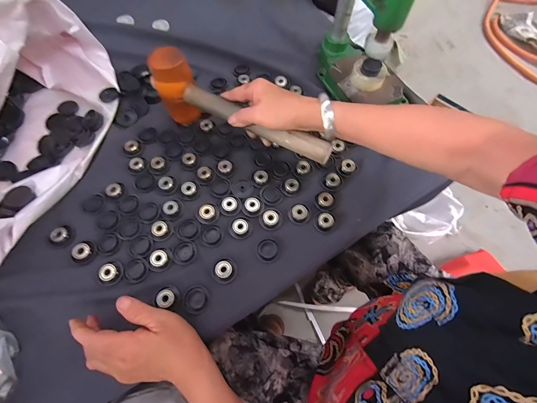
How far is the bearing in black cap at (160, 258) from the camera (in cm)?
36.8
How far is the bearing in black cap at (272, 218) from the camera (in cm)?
39.3
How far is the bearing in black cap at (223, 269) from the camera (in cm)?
36.2
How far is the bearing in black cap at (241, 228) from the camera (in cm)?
38.9
